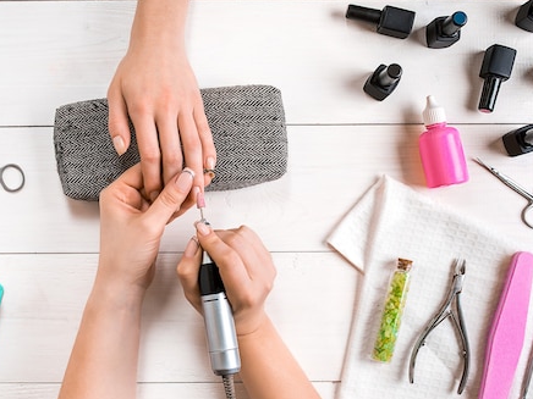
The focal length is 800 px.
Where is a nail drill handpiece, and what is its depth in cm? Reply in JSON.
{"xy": [218, 316], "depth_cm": 72.2}
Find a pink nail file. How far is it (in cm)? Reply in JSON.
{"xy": [505, 342], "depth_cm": 81.0}
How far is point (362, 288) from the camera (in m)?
0.839
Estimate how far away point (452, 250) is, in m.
0.835
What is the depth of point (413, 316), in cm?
83.0
